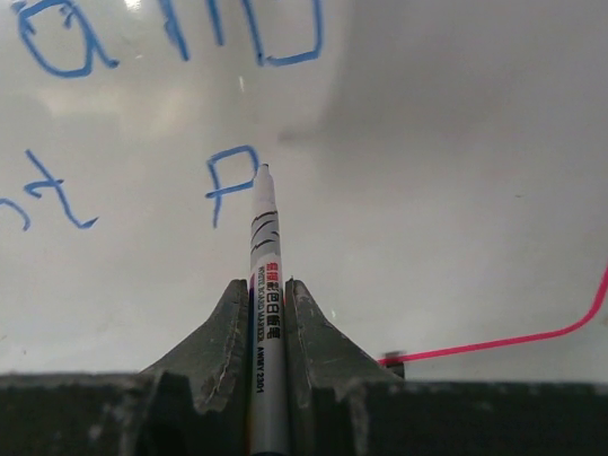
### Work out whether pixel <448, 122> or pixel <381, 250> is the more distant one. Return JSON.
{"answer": "pixel <381, 250>"}

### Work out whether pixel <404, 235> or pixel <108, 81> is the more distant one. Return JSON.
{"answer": "pixel <404, 235>"}

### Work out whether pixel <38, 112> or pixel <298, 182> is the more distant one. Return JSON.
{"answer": "pixel <298, 182>"}

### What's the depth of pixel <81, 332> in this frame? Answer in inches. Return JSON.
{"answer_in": 10.9}

